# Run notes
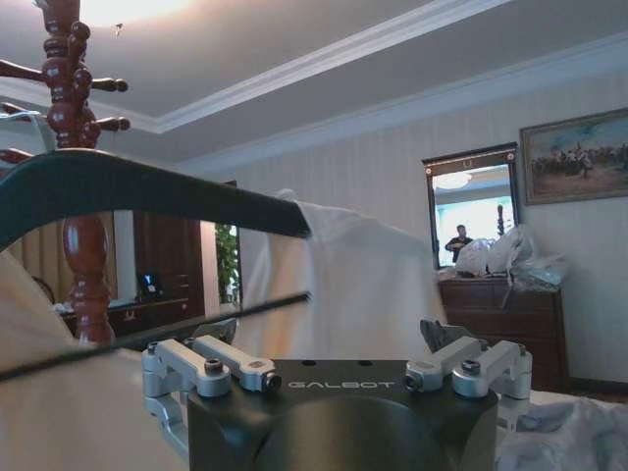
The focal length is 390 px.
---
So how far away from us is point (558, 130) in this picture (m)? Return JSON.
{"estimate_m": 2.84}
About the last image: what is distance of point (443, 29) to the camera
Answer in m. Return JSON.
{"estimate_m": 2.41}
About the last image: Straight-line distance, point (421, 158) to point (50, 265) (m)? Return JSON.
{"estimate_m": 4.15}
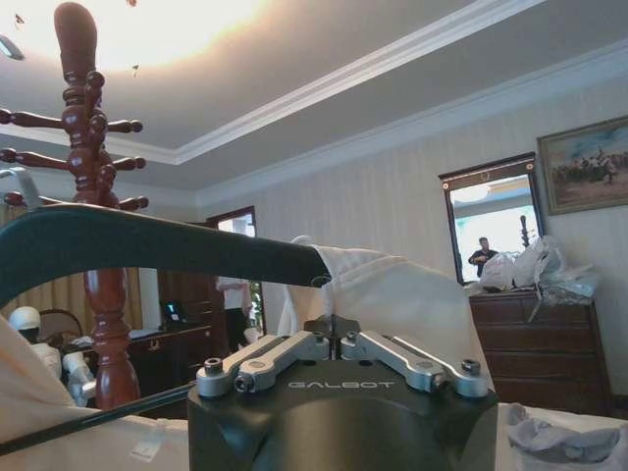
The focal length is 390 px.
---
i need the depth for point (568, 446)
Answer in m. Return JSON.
{"estimate_m": 0.86}
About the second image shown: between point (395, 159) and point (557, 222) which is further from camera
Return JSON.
{"estimate": "point (395, 159)"}
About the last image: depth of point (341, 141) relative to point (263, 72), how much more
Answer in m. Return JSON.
{"estimate_m": 1.24}
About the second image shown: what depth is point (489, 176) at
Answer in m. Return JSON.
{"estimate_m": 3.10}
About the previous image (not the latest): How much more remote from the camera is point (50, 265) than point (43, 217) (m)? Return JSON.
{"estimate_m": 4.06}
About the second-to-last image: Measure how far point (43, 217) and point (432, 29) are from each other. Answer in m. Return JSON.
{"estimate_m": 2.69}
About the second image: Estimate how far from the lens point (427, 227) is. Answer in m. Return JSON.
{"estimate_m": 3.45}
